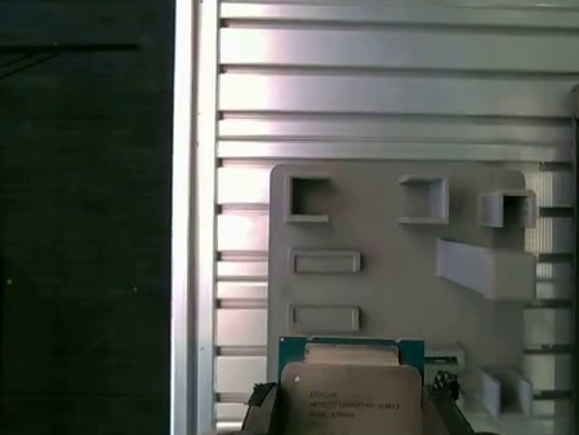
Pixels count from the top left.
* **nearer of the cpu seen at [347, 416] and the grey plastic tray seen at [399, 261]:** the cpu
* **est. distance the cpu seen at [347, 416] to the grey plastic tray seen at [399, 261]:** 283 millimeters
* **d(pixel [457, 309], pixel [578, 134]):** 178 millimeters
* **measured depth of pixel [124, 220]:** 1277 millimeters
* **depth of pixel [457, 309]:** 426 millimeters
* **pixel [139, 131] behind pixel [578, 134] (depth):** 863 millimeters
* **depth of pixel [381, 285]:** 427 millimeters
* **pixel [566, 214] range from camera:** 430 millimeters
